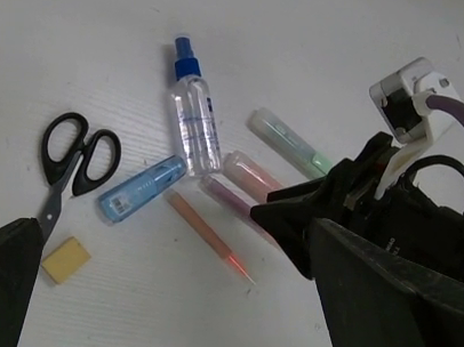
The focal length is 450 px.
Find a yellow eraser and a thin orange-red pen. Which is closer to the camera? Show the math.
Yellow eraser: pixel (70, 257), depth ≈ 34.1 cm
Thin orange-red pen: pixel (177, 201), depth ≈ 39.3 cm
Depths: 34.1 < 39.3
Closer: yellow eraser
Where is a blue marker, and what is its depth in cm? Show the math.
Location: (136, 192)
Opposite edges: (103, 213), (185, 162)
Apparent size = √((185 - 103)² + (213 - 162)²) = 97 px
Physical size ≈ 8.5 cm
Distance = focal length · physical size / apparent size = 450 · 8.5 / 97 = 39.4 cm
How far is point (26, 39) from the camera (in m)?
0.360
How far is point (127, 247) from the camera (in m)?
0.373
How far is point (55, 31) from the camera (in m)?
0.371
